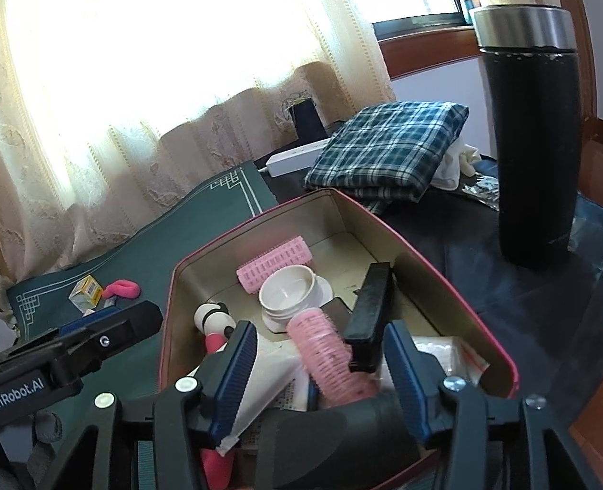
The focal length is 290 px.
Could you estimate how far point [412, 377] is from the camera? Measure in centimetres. 7.8 cm.
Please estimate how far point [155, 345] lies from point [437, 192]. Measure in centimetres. 36.6 cm.
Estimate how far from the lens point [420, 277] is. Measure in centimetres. 17.2 cm.
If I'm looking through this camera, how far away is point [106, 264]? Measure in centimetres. 57.9 cm.
